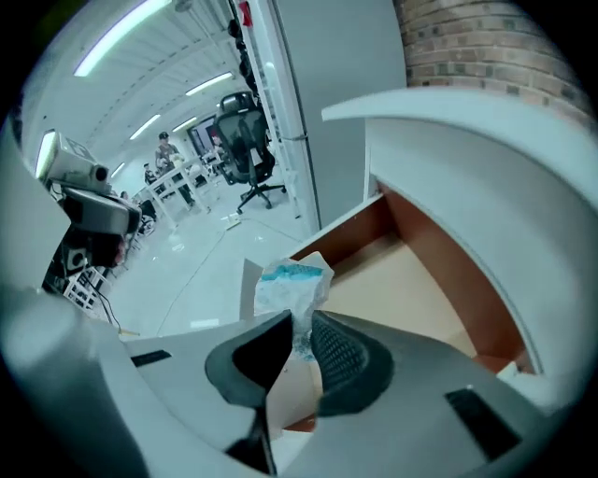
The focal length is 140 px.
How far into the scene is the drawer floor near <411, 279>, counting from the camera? Roughly 21.7 cm from the viewpoint.
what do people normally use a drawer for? storing things
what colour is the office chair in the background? black
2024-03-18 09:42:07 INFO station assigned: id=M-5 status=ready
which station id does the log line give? the station id is M-5.
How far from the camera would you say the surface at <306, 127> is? The depth is 44.4 cm.
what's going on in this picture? a gripper with dark fingertips is holding a crumpled white and blue packet by an open drawer, with a bright workspace in the background.
